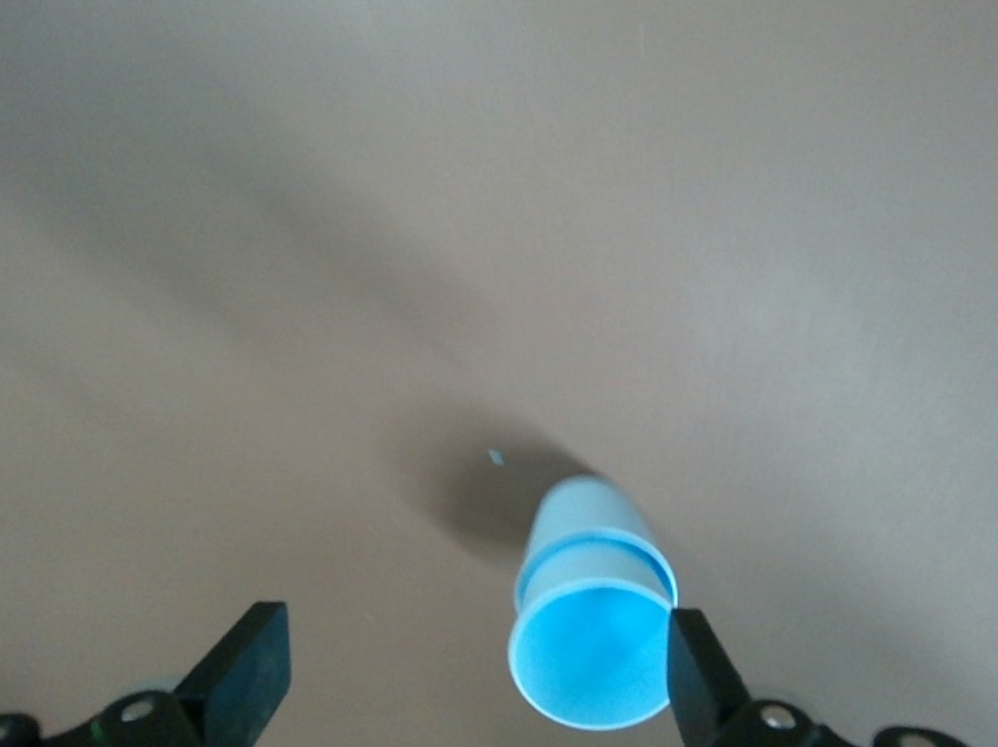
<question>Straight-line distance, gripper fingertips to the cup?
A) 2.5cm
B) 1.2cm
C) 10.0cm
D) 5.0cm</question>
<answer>C</answer>
